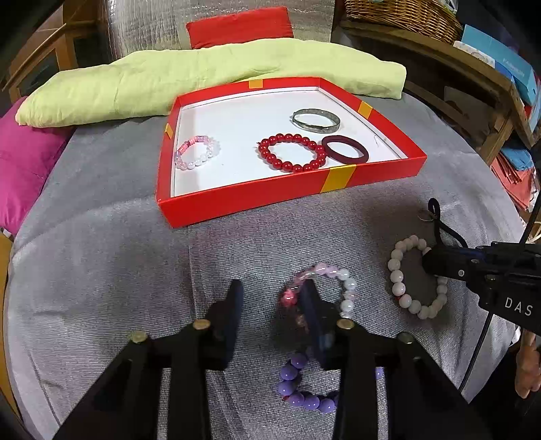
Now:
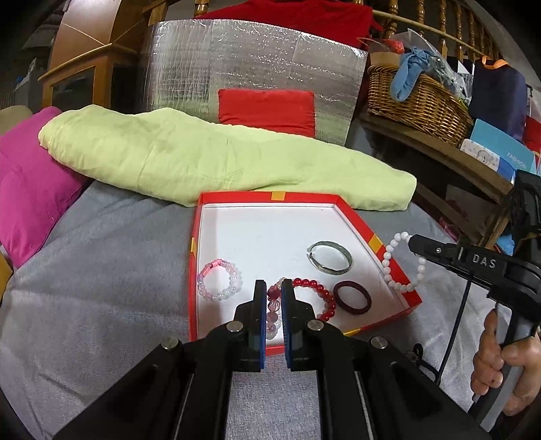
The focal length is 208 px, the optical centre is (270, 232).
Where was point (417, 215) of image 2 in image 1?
[412, 104]
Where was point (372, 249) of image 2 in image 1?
[363, 116]
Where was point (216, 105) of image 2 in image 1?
[187, 38]
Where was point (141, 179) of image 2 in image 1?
[117, 103]
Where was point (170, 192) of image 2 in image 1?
[146, 104]
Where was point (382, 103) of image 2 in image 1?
[360, 7]
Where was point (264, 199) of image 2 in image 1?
[242, 89]
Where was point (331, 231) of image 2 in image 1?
[316, 105]
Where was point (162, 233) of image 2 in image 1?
[142, 138]
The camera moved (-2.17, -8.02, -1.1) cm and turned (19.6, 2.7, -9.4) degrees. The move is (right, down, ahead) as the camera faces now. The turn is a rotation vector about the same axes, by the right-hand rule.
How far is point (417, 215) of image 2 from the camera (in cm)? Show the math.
Same point in image 1: (412, 104)
Lens distortion: too large to triangulate
Depth by eye ≈ 49.0 cm
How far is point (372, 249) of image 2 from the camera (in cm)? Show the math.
Same point in image 1: (363, 116)
Lens distortion: too large to triangulate
Depth by eye ≈ 30.3 cm
